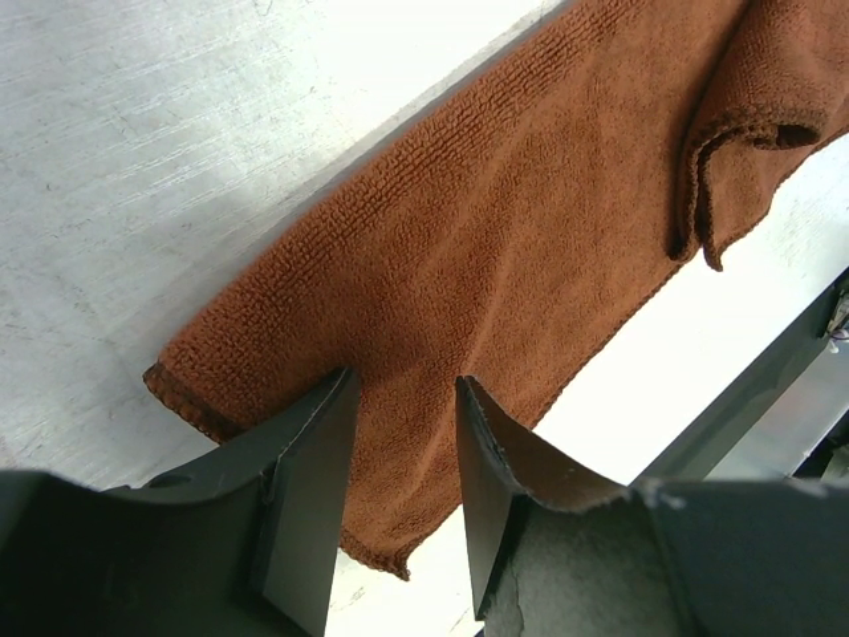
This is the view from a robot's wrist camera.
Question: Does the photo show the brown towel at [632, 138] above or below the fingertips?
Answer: In the photo, the brown towel at [632, 138] is above the fingertips.

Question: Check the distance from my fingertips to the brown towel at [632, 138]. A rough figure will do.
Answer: The fingertips are 5 in from the brown towel at [632, 138].

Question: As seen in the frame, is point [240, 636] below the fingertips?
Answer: Yes.

